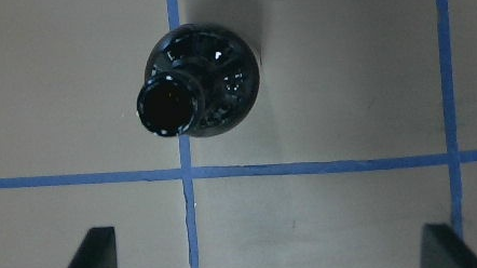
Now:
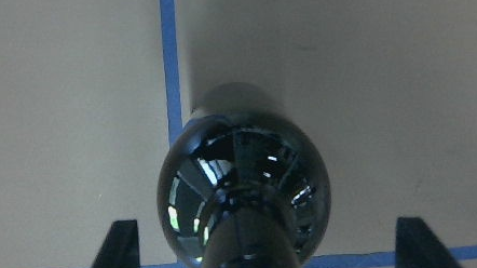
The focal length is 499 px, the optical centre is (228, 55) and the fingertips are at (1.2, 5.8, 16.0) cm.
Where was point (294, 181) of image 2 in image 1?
[231, 67]
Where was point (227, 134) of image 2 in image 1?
[190, 35]
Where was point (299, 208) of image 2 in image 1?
[232, 85]
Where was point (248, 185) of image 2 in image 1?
[197, 58]
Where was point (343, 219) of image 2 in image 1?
[310, 134]
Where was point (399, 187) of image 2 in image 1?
[355, 108]
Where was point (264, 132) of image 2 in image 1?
[217, 36]
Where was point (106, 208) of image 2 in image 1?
[126, 125]
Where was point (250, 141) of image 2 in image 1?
[205, 39]
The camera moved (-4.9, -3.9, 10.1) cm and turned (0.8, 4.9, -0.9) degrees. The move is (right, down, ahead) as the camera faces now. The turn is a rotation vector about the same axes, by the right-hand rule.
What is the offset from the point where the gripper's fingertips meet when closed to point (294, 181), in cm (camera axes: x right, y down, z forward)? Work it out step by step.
Match in image 1: (231, 67)
Lens distortion: small
Without the rotation = (231, 67) rotated by (-0.8, -4.9, 0.9) degrees = (188, 74)
Shift in y = 74 - 181 = -107 px
Pixels from centre = 74 - 55 = 19 px
Depth = (focal length · move down - pixels from centre · move ahead) / shift = (499 · (-3.9) - 19 · 10.1) / (-107) = (-1946.1 - 191.9) / (-107) = -2138 / (-107) = 20.0 cm
Right of the camera = (x - centre x) · depth / focal length = (294 - 228) · 20.0 / 499 = 2.6 cm
Down from the camera = (y - centre y) · depth / focal length = (181 - 55) · 20.0 / 499 = 5.1 cm
From the fingertips = (right, down, depth) - fingertips = (2.6, 5.1, 20.0) - (1.2, 5.8, 16.0) = (1.4, -0.7, 4.0) cm
If I closed now, would that point be between the fingertips? no
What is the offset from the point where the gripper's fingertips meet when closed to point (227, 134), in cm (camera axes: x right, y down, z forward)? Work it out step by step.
Match in image 1: (190, 35)
Lens distortion: small
Without the rotation = (190, 35) rotated by (-0.8, -4.9, 0.9) degrees = (147, 41)
Shift in y = 41 - 134 = -93 px
Pixels from centre = 41 - 55 = -14 px
Depth = (focal length · move down - pixels from centre · move ahead) / shift = (499 · (-3.9) - (-14) · 10.1) / (-93) = (-1946.1 - (-141.4)) / (-93) = -1804.7 / (-93) = 19.4 cm
Right of the camera = (x - centre x) · depth / focal length = (227 - 228) · 19.4 / 499 = 0.0 cm
Down from the camera = (y - centre y) · depth / focal length = (134 - 55) · 19.4 / 499 = 3.1 cm
From the fingertips = (right, down, depth) - fingertips = (0.0, 3.1, 19.4) - (1.2, 5.8, 16.0) = (-1.2, -2.7, 3.4) cm
If I closed now, would that point be between the fingertips? no
